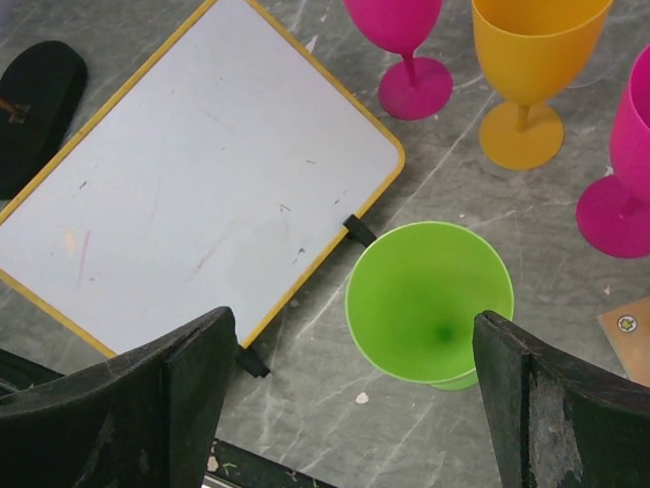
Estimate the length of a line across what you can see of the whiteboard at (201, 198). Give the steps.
True size ≈ 29.4 cm
Edge pixels: (76, 328), (325, 70)
Size in the image = √((325 − 76)² + (328 − 70)²) = 359 px
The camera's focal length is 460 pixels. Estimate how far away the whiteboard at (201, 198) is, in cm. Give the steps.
Depth = focal length × true size / size in the image = 460 × 29.4 / 359 = 37.7 cm
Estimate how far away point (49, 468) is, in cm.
6.0
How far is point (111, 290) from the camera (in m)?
0.365
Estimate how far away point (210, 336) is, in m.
0.124
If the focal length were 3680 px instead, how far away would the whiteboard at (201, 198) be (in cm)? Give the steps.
Depth = focal length × true size / size in the image = 3680 × 29.4 / 359 = 301.4 cm
